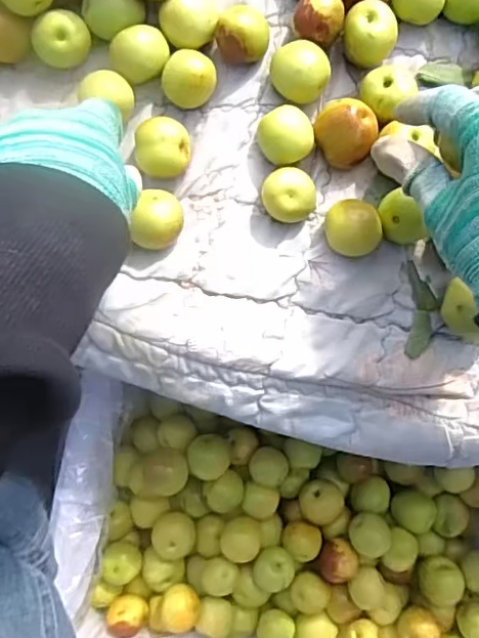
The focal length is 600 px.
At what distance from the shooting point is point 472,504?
0.581 meters

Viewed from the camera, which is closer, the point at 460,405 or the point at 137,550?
the point at 460,405

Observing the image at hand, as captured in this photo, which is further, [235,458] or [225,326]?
[235,458]

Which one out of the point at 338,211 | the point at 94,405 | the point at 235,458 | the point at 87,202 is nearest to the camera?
the point at 87,202

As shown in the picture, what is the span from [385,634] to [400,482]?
13.1 centimetres

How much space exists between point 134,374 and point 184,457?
0.170m

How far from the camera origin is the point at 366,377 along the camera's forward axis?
378 millimetres

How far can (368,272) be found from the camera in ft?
1.265

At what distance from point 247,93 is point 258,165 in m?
0.048

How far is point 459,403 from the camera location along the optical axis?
38.8 cm

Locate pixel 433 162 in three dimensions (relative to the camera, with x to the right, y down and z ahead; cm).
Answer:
(9.9, -8.0, 29.8)

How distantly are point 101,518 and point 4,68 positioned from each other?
0.352m

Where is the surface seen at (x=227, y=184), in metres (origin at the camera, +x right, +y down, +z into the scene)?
(-0.007, -0.087, 0.384)

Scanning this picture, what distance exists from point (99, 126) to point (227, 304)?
0.151 metres

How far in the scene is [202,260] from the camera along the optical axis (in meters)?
0.380

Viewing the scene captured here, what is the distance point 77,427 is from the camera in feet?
1.615

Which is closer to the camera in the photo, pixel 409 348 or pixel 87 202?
pixel 87 202

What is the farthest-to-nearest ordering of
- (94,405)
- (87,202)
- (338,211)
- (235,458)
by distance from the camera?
1. (235,458)
2. (94,405)
3. (338,211)
4. (87,202)

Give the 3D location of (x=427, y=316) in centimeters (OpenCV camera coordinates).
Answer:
(12.0, -0.2, 38.4)

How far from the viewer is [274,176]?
367 mm

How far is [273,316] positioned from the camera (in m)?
0.379

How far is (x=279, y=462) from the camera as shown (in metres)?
0.551

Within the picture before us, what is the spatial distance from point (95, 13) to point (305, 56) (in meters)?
0.137
